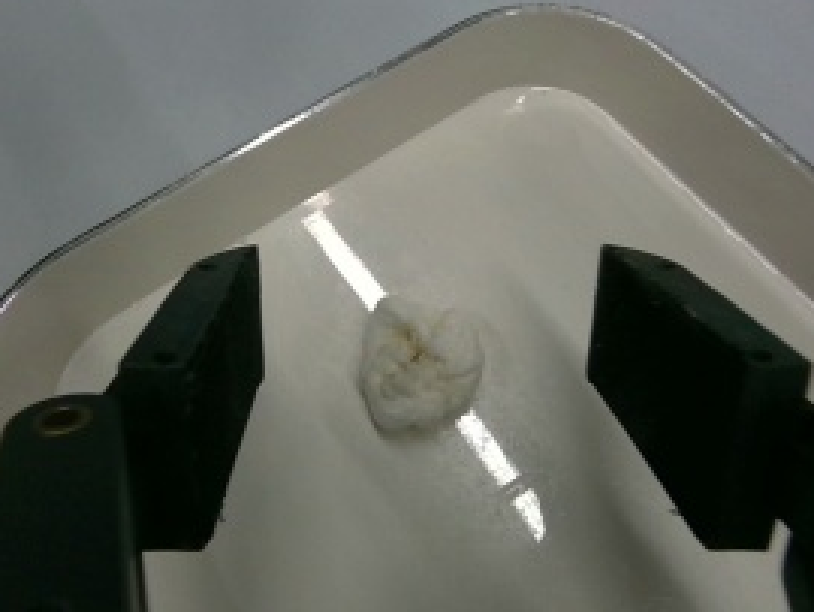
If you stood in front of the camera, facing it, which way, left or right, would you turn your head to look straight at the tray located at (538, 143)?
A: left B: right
A: left
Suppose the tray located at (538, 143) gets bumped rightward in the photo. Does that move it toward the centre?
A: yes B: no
B: no
